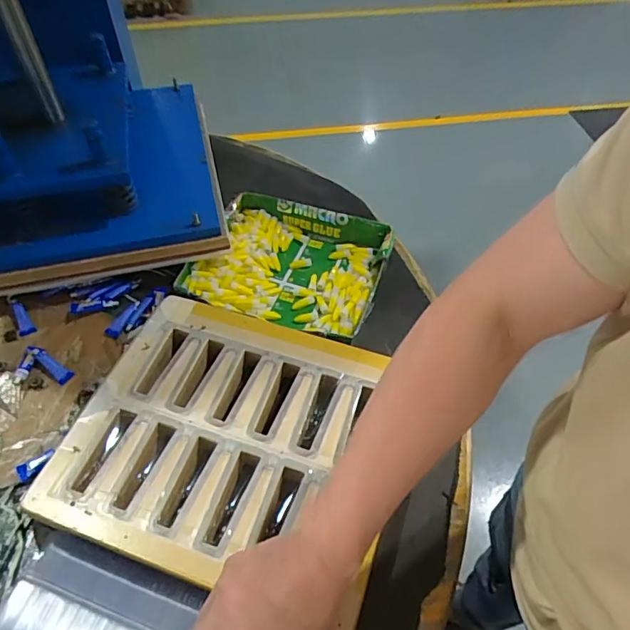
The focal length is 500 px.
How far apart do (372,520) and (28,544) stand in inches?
14.17

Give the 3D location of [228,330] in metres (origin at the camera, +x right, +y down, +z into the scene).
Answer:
(-0.107, 0.019, 0.612)

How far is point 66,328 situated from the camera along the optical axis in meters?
0.654

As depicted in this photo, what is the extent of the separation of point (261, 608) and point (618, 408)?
0.860ft

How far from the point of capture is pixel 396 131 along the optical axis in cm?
233.0

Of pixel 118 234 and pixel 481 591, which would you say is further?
pixel 481 591

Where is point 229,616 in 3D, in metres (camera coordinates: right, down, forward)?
(-0.058, 0.205, 0.338)

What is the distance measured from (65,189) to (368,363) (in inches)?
17.07

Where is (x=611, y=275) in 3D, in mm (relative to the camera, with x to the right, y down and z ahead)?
(159, -21, 266)

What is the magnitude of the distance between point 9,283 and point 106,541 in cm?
36.9

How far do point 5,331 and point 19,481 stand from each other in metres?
0.214

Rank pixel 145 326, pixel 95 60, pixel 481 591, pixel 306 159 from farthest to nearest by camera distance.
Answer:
pixel 306 159 > pixel 481 591 > pixel 95 60 > pixel 145 326

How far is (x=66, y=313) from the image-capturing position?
664 mm

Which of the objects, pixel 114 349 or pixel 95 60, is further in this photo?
pixel 95 60

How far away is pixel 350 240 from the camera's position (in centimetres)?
75.8

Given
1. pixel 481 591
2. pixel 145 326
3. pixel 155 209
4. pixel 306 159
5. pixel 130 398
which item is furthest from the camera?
pixel 306 159

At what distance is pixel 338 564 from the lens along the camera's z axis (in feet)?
1.167

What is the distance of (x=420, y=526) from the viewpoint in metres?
0.512

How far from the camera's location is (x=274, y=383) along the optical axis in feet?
1.872

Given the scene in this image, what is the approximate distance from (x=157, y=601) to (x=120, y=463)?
0.135m

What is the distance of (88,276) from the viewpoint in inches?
26.34

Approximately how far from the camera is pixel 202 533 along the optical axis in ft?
1.539

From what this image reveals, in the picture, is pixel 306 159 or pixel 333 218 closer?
pixel 333 218
